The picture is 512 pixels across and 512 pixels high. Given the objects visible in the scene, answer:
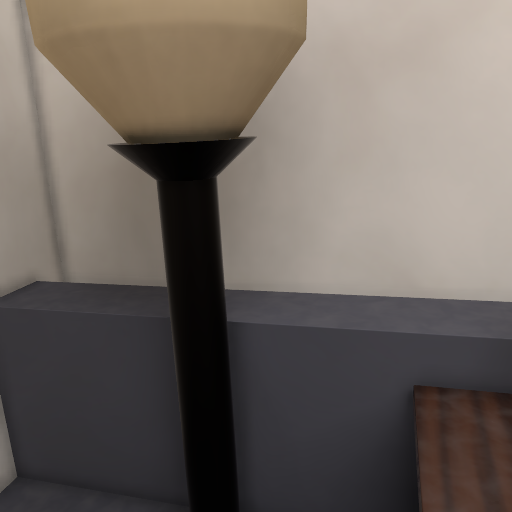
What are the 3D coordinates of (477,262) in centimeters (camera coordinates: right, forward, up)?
(47.7, 104.7, -1.4)

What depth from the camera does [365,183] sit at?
1.067 metres

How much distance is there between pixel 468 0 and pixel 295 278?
0.669 metres

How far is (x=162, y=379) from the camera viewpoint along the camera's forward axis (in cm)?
100.6

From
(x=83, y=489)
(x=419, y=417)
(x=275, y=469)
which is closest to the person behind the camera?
(x=419, y=417)

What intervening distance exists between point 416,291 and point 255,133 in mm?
510

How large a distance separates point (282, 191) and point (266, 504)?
678mm

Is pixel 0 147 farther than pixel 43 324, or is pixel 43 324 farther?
pixel 0 147

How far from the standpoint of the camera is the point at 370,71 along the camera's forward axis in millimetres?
1005

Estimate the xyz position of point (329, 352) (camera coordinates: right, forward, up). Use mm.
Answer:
(134, 890, -177)

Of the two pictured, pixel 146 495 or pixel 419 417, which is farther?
pixel 146 495

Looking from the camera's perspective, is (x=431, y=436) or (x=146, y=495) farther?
(x=146, y=495)

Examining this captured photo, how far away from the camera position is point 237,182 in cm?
114.4

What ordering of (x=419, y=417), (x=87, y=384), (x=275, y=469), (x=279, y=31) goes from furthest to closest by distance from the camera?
(x=87, y=384)
(x=275, y=469)
(x=419, y=417)
(x=279, y=31)

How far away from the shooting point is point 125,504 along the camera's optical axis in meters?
1.093

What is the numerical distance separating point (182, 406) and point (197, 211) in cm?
35.8

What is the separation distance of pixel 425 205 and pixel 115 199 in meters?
0.751

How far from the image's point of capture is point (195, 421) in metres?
0.863

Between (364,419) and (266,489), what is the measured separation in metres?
0.274

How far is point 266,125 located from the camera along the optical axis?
1.091 meters

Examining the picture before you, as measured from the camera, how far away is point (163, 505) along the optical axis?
1085 millimetres

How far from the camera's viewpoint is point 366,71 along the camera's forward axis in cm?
100.7

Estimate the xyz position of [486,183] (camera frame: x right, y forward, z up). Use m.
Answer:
(0.475, 1.002, 0.149)
